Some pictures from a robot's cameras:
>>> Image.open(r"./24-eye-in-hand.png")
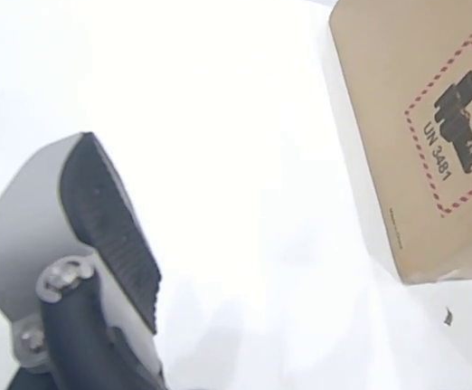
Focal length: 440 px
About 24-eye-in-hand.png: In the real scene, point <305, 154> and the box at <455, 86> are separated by 136mm, point to point.
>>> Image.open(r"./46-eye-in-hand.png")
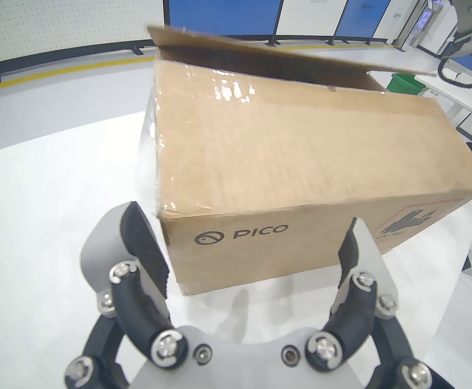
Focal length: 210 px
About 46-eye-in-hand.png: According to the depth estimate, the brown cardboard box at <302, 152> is 146mm from the camera.
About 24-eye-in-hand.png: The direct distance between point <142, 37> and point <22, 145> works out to 137mm.
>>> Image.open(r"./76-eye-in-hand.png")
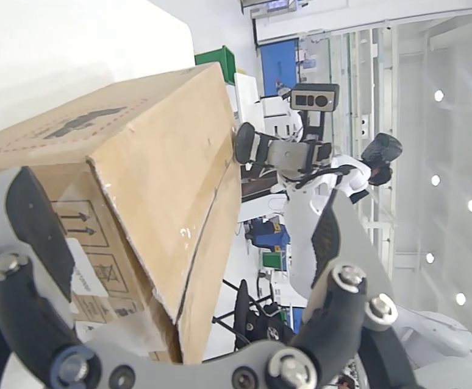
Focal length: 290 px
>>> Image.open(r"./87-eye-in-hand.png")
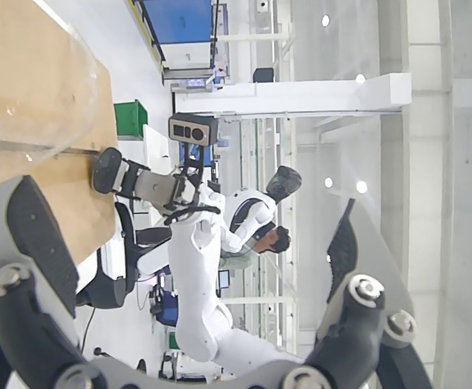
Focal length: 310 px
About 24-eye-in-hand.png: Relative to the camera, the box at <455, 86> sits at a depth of 259mm.
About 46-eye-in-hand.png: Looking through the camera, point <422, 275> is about 288mm away.
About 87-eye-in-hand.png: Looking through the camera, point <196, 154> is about 440mm away.
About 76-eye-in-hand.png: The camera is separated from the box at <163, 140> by 206mm.
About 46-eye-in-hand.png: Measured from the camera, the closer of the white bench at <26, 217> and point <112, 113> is the white bench at <26, 217>.
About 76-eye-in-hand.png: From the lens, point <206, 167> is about 295mm away.
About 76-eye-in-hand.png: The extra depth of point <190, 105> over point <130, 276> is 100mm.
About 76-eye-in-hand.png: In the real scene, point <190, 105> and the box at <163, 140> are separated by 75mm, point to point.
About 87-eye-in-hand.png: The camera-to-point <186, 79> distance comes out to 6215mm.
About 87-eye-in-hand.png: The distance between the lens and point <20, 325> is 63mm.
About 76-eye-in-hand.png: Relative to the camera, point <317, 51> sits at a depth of 6479mm.
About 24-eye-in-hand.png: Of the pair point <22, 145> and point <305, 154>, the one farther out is point <305, 154>.
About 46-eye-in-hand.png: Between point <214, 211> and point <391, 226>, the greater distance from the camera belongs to point <391, 226>.
